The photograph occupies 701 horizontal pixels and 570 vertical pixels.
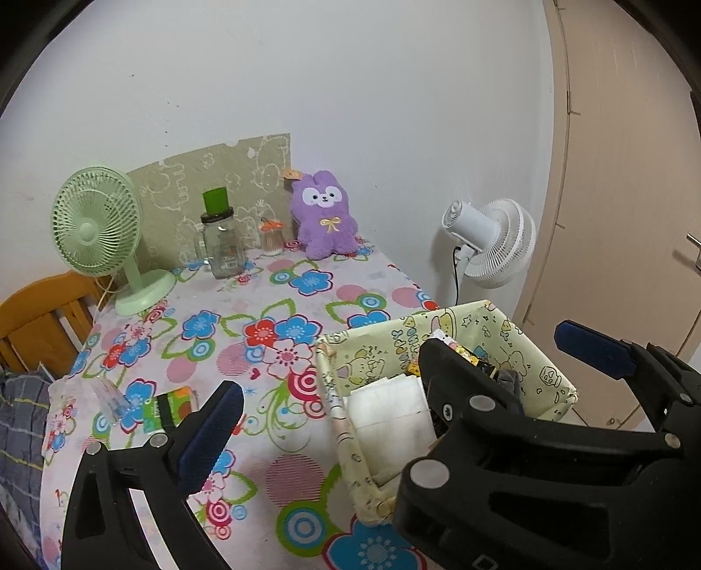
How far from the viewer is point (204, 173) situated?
0.51 meters

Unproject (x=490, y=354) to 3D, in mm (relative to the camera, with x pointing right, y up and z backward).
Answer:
(151, -52, -268)

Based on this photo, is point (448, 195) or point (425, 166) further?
point (448, 195)

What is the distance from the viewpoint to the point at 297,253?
609 mm

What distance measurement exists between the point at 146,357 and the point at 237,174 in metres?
0.45

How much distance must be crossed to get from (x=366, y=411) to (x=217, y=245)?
43.9cm

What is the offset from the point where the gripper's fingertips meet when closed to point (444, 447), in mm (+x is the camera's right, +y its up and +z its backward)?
(20, 4, 79)

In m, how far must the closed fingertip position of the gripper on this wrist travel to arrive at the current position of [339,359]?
0.12

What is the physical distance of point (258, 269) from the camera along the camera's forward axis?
1.805 feet

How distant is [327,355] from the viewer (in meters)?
0.22

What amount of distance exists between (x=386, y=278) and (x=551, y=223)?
0.94 meters

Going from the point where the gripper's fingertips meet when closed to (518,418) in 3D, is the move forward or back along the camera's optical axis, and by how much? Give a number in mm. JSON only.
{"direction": "back", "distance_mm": 77}

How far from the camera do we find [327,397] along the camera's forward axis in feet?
0.61

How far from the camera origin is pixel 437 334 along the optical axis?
24.7 cm

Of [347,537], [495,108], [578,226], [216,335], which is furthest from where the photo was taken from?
[578,226]

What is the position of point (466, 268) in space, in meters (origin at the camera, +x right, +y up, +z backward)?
(0.342, 0.115, -0.761)

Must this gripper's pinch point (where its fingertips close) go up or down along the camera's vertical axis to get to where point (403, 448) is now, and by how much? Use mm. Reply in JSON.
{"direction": "down", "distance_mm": 81}

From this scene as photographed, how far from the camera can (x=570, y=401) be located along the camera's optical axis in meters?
0.16

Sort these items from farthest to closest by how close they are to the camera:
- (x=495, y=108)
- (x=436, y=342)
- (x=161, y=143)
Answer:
(x=495, y=108) → (x=161, y=143) → (x=436, y=342)

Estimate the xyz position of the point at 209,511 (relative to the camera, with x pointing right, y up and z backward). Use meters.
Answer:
(-0.137, -0.194, -0.173)

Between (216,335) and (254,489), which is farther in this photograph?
(216,335)

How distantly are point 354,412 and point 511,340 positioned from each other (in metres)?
0.17

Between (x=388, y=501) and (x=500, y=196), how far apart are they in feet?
3.47

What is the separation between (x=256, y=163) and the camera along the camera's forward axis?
0.54m

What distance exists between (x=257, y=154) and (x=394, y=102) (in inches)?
15.17

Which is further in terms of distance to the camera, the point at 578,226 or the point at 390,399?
the point at 578,226

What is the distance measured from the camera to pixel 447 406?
72 millimetres
